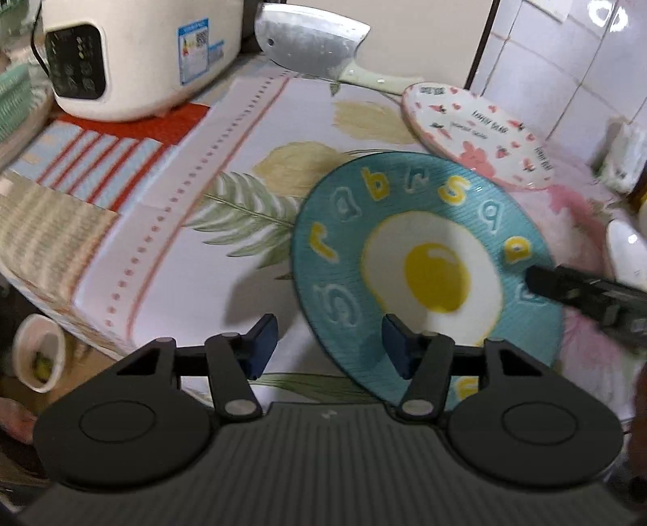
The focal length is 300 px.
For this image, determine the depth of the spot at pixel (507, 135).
33.7 cm

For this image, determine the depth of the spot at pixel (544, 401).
5.2 cm

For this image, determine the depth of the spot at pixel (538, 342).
16.4 cm

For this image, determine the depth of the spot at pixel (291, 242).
17.2 cm

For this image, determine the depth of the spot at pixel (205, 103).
29.4 cm

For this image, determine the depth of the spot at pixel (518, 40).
30.0 cm

